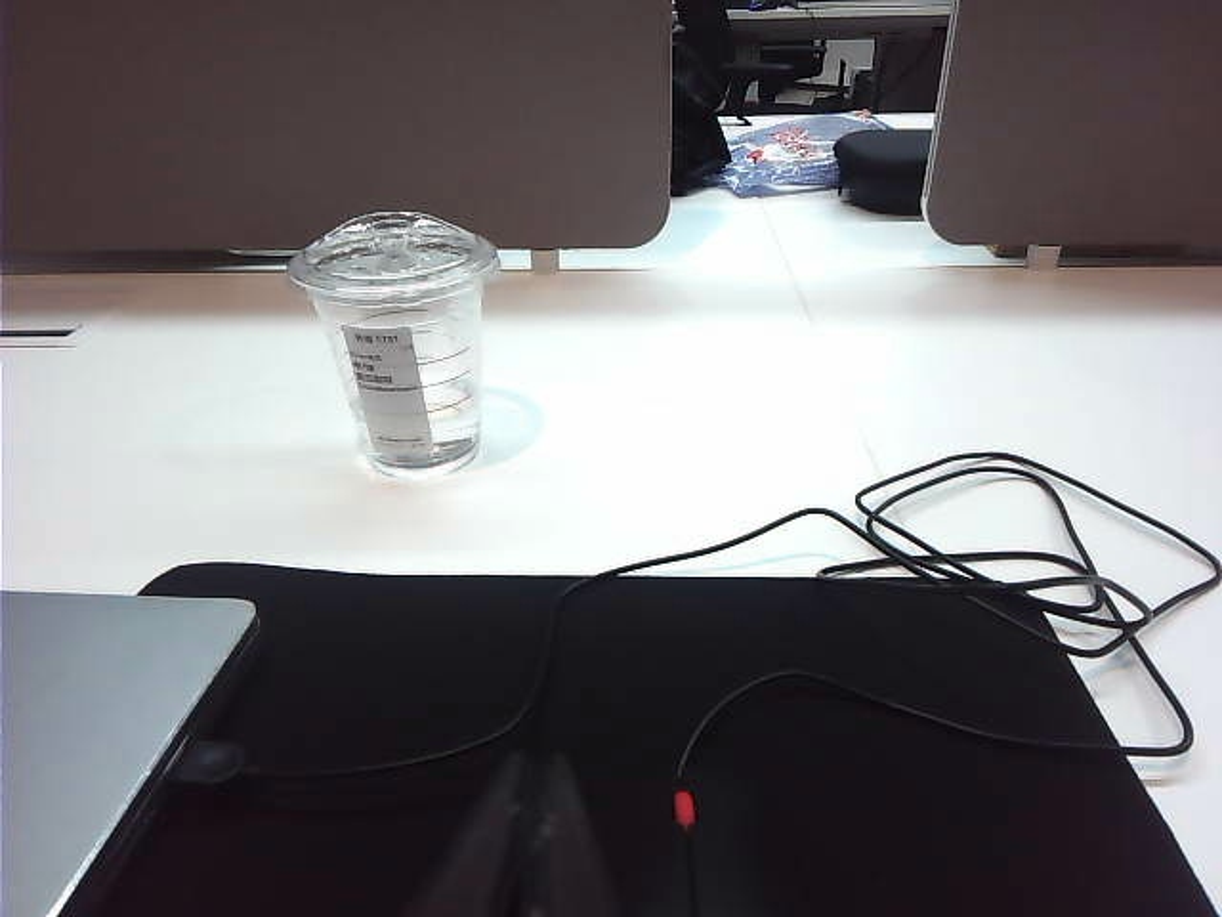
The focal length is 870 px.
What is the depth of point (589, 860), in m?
0.248
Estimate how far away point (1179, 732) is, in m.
0.294
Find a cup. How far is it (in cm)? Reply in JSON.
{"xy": [392, 281], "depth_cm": 38.5}
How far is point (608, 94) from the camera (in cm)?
63.6
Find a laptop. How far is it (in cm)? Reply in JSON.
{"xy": [111, 679], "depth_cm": 28.8}
